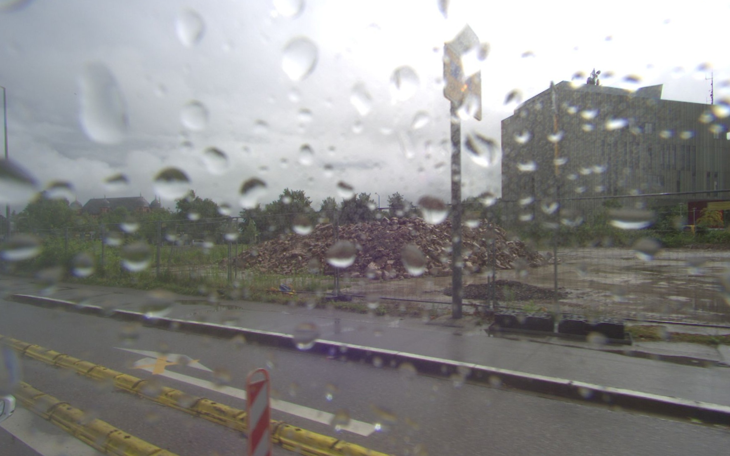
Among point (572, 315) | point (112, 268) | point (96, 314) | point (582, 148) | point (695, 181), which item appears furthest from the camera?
point (695, 181)

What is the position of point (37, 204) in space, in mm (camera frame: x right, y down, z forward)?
(-26793, -1838, 33852)

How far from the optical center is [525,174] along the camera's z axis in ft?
242

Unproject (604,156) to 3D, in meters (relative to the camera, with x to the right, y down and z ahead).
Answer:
(39.28, -11.15, 65.77)

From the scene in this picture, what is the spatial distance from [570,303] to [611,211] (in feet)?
173

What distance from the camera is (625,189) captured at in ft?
219

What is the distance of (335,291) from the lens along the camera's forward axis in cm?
914

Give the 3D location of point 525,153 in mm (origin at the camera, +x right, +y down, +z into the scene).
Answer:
(29438, -13086, 73946)

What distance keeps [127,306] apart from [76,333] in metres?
2.09

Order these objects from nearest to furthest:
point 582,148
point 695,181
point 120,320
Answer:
point 120,320
point 582,148
point 695,181

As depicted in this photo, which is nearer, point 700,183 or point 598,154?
point 598,154

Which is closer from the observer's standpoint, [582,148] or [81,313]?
[81,313]

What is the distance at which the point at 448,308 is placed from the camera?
8.20 metres

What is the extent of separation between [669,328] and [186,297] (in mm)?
10644

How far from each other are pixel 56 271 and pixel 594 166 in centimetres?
7039

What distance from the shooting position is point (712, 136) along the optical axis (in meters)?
71.5

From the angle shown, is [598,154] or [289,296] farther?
[598,154]

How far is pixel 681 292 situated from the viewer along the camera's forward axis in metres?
10.1

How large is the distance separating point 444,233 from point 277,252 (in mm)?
8951

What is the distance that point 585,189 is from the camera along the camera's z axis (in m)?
64.7

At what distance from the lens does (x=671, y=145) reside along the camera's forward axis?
6925 cm

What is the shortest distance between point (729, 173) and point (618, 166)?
25078 mm

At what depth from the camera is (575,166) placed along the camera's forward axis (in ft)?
211
